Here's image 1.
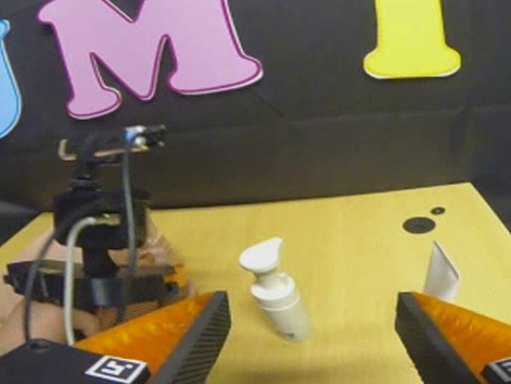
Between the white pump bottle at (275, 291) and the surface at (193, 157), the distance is 14.4 inches.
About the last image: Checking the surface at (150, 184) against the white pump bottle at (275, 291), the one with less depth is the white pump bottle at (275, 291).
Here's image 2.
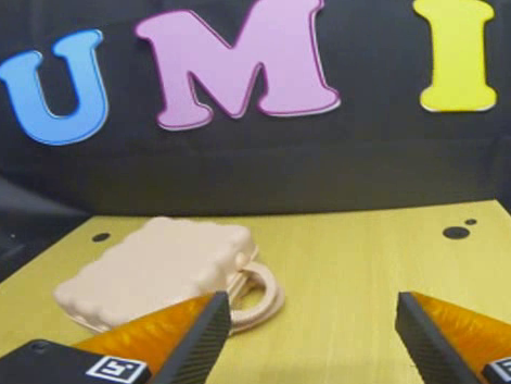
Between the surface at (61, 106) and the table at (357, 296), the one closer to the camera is the table at (357, 296).
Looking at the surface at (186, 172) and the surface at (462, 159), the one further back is the surface at (186, 172).
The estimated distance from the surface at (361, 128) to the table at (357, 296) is 13.7 inches.
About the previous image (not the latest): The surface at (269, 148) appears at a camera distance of 22.1 inches.
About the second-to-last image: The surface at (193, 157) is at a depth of 23.3 inches.
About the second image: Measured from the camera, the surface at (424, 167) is 24.1 inches away.
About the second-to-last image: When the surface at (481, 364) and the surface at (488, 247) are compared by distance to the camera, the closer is the surface at (481, 364).
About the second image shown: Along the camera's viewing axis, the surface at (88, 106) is 25.7 inches out.
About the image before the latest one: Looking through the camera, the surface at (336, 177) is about 23.2 inches away.
